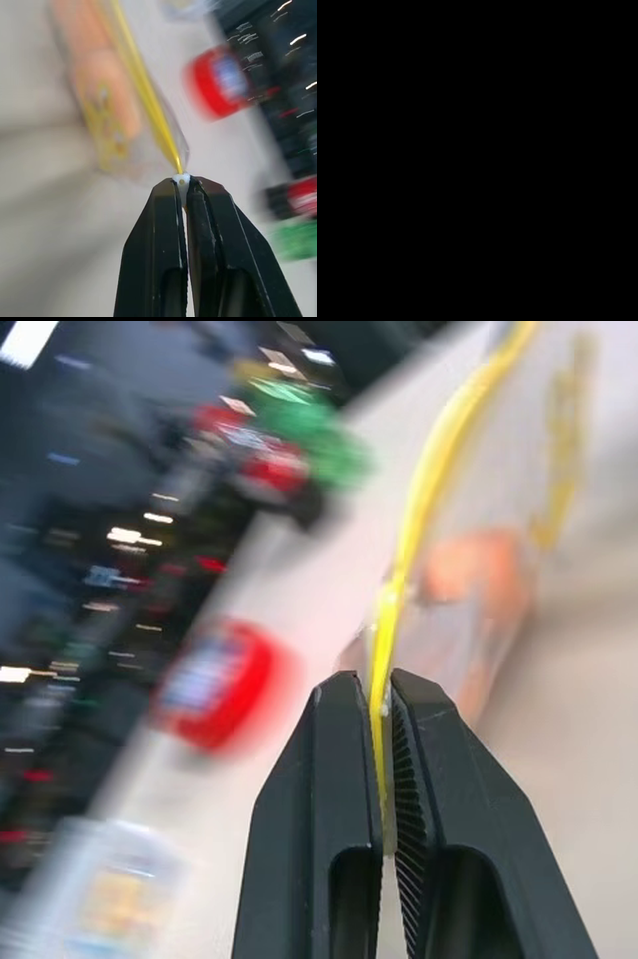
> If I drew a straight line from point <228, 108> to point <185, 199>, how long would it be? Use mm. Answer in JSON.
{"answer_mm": 344}
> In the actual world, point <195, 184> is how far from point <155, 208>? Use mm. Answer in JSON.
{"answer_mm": 21}
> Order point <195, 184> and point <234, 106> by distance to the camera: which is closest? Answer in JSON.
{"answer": "point <195, 184>"}
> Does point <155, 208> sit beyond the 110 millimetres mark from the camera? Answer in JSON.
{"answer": false}
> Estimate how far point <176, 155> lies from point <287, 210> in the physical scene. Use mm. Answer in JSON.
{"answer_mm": 380}
